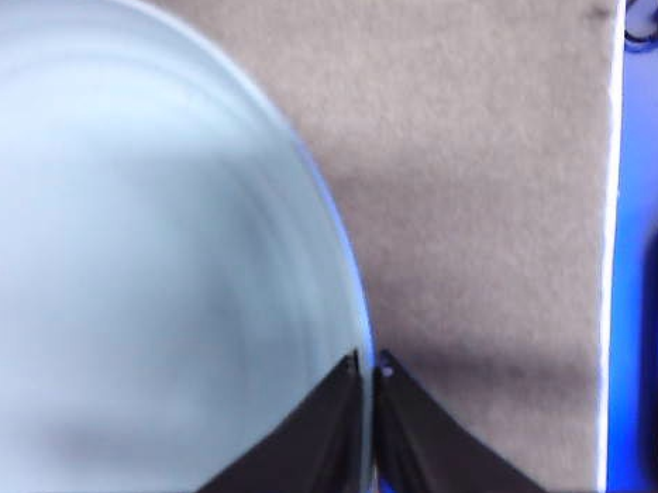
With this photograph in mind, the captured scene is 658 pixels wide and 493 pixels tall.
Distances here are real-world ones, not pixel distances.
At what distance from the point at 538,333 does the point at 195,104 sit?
0.144 meters

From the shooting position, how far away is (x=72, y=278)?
181 millimetres

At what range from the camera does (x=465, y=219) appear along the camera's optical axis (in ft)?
0.798

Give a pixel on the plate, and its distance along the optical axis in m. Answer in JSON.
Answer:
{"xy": [117, 272], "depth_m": 0.179}

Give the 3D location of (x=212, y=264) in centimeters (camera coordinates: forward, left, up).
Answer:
(17.3, 3.1, -0.5)

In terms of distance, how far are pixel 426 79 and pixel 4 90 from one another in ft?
0.494

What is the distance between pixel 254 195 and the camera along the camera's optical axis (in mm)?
167

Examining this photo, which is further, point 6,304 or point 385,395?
point 6,304

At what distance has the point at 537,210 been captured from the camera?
23.3 centimetres

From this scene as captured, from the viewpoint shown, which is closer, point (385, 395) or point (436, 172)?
point (385, 395)

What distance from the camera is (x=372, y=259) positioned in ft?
0.843

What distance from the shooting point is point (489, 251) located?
23.9cm

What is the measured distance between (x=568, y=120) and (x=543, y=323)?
0.076 m

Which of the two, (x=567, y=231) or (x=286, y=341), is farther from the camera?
(x=567, y=231)

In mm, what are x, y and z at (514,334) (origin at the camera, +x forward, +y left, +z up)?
(232, -68, -32)

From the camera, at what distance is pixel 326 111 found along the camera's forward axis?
0.272 m

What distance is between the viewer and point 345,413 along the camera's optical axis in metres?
0.102

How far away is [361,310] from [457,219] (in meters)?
0.113
